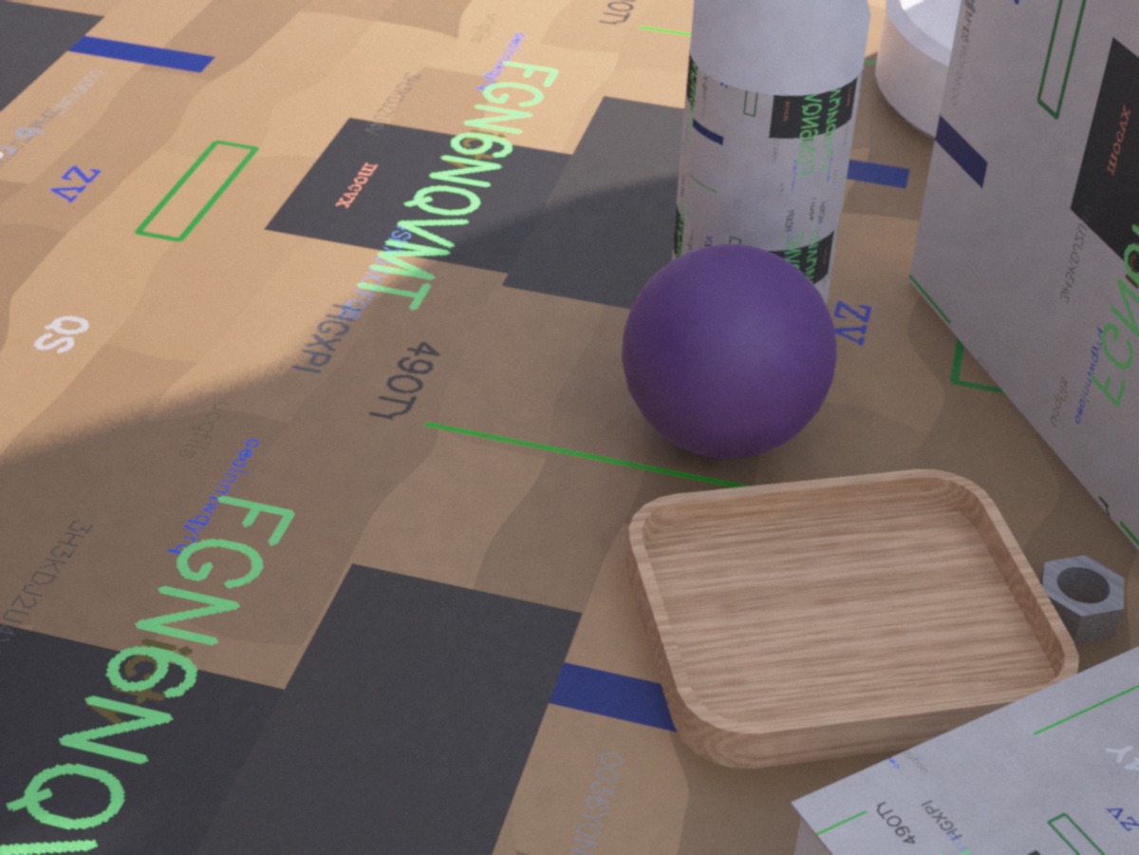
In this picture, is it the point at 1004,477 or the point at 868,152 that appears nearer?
the point at 1004,477

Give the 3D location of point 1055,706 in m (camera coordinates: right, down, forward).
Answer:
(0.102, 0.059, 0.365)

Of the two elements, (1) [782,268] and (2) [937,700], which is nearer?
(2) [937,700]

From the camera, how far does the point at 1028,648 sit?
41.5 cm

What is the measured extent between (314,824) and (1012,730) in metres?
0.148

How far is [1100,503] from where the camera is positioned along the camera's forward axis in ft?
1.506

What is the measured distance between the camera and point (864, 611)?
0.422m

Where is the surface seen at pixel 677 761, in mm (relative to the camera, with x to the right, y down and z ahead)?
(24, 75, 388)

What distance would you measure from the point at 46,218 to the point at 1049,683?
341 millimetres

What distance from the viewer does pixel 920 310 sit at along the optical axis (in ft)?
1.735

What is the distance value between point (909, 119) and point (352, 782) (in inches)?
13.45

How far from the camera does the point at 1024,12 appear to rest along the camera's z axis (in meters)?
0.452

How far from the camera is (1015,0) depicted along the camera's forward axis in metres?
0.456

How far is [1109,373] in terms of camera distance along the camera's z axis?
44.5 centimetres

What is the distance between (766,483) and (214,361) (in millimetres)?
161

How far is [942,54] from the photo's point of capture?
590 millimetres

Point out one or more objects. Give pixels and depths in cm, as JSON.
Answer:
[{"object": "ball", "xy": [729, 351], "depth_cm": 43.2}]

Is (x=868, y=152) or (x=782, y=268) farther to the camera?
(x=868, y=152)
